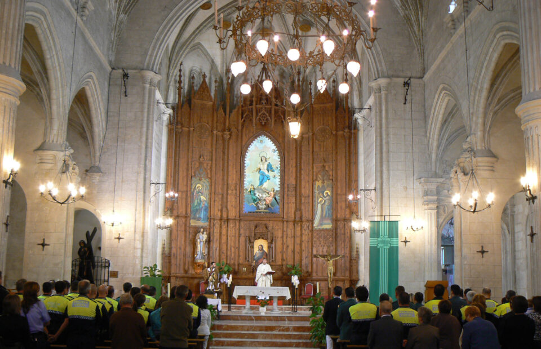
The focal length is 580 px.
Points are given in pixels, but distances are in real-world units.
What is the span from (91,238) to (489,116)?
12.4m

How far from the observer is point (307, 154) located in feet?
78.6

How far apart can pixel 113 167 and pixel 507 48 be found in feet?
38.0

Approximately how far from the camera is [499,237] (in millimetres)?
14391

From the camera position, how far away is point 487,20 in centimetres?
1379

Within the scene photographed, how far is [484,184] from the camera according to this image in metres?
14.5

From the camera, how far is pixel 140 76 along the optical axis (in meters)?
18.4

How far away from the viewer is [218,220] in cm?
2330

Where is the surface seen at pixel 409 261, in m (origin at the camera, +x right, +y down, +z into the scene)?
(4.19, 2.62, 17.52)

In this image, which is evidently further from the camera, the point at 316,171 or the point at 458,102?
the point at 316,171

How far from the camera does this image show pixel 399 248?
1762 cm

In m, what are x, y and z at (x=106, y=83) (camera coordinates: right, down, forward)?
(-5.13, -2.86, 18.20)

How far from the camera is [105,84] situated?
1802 centimetres

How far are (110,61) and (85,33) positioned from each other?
2.32 meters

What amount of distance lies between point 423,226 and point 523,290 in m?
5.75

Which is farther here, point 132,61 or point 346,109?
point 346,109

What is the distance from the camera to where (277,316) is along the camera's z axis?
50.1 ft

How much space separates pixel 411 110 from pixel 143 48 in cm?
878

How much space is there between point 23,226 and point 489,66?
45.7 feet

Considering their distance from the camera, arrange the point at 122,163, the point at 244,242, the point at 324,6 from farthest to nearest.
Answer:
the point at 244,242 → the point at 122,163 → the point at 324,6

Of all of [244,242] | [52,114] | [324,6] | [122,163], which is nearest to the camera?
[324,6]

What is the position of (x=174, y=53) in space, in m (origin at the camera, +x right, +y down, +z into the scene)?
(-3.71, -4.66, 22.42)

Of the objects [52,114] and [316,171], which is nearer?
[52,114]
